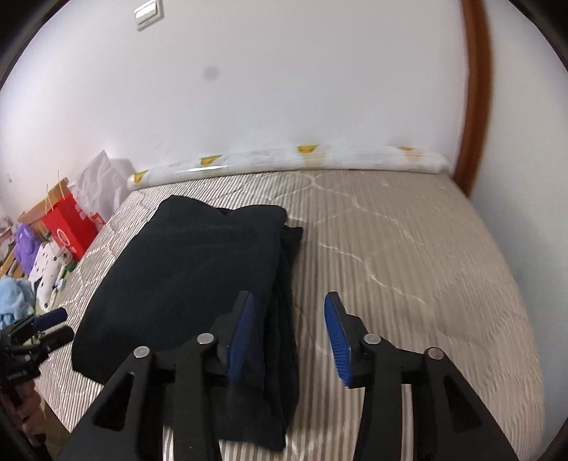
Q1. Tell me if the spot at pixel (168, 190) is nearer to the camera than 78cm.
A) Yes
B) No
A1. A) Yes

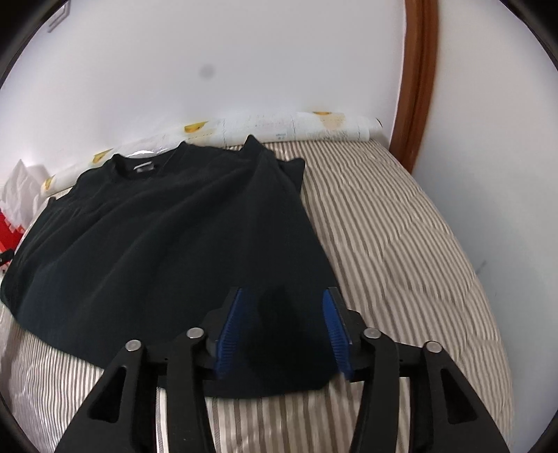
Q2. Tell me if the spot at pixel (133, 224) is nearer to the camera than 8.7cm.
A) No
B) Yes
A2. A) No

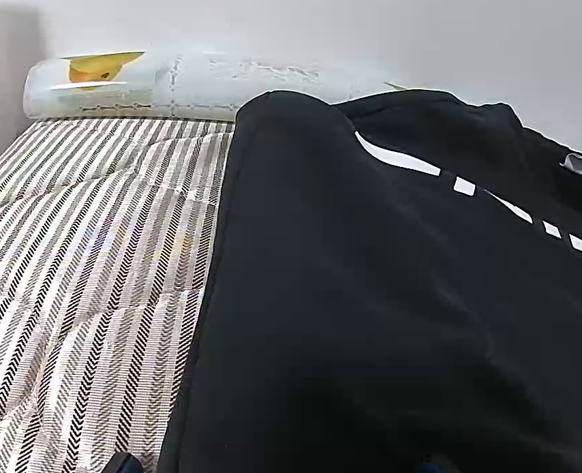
Q3. Tell me if the spot at pixel (230, 37) is nearer to the camera than 49cm.
A) Yes
B) No
A3. A) Yes

